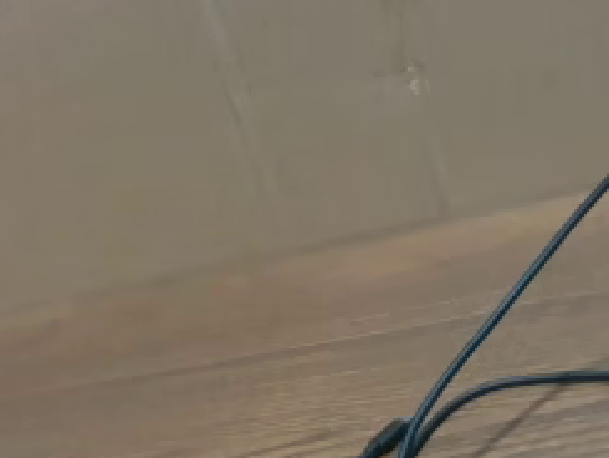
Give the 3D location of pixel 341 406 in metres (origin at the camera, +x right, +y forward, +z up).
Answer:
(0.022, 0.461, -0.102)

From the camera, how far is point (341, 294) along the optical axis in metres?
0.59

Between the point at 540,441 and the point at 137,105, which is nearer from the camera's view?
the point at 540,441

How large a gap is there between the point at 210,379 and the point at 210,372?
0.039ft

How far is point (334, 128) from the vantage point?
0.65 m

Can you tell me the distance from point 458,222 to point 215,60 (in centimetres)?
23.3

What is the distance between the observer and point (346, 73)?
0.62m

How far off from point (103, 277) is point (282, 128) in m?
0.25

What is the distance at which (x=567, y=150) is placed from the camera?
1.952 feet

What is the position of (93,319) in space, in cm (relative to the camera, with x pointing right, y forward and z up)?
(-18.7, 73.5, -8.2)

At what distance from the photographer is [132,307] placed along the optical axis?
0.72m

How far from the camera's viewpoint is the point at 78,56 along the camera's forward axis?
69.5 centimetres

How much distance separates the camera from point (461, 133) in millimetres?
616

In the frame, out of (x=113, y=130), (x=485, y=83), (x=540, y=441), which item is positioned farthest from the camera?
(x=113, y=130)

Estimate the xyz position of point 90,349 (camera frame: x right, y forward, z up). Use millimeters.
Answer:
(-173, 672, -99)

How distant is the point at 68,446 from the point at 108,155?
28.0cm

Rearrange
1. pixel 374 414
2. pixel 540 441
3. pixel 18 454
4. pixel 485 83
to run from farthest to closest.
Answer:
pixel 485 83, pixel 18 454, pixel 374 414, pixel 540 441

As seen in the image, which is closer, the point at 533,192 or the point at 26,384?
the point at 533,192

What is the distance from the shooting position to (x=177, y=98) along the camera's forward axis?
2.239ft

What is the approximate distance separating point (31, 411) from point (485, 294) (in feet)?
1.14

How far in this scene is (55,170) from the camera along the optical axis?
75.2 centimetres

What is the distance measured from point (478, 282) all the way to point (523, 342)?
89 mm
